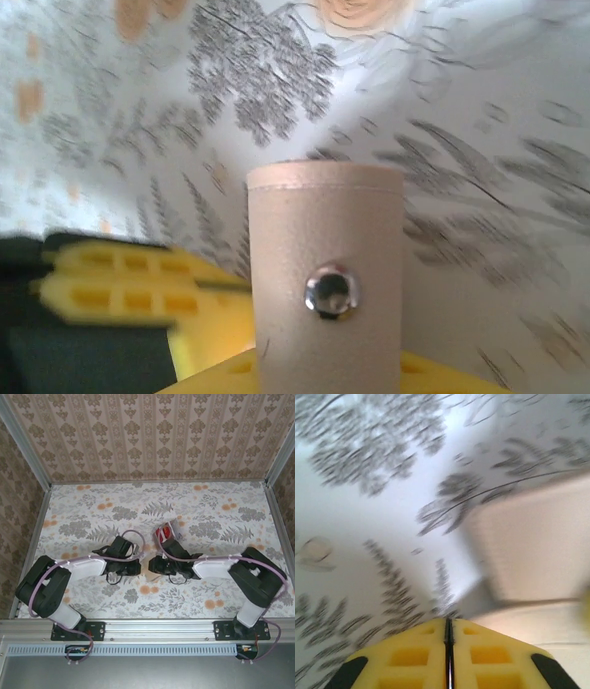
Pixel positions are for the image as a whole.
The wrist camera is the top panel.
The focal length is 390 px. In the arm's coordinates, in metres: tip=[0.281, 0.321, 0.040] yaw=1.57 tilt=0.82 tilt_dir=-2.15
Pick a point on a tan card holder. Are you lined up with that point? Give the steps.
Tan card holder: at (325, 239)
Going straight down, the gripper lands at: (327, 368)
Offset right in the image ≈ 0.028 m
Offset up in the image ≈ 0.034 m
Image right, in the arm's axes = (cos(yaw), sin(yaw)) = (cos(1.57), sin(1.57)) = (0.001, 1.000)
Image up, in the arm's axes = (-sin(yaw), cos(yaw)) = (-1.000, 0.001)
Move = offset right × image right + offset up × image up = 0.028 × (0.001, 1.000) + 0.034 × (-1.000, 0.001) = (-0.034, 0.028) m
Goal = tip + move = (0.281, 0.321) + (-0.034, 0.028) = (0.247, 0.349) m
Distance to move = √((-0.034)² + 0.028²) = 0.044 m
Lined up (within 0.02 m)? 0.044 ≥ 0.02, so no
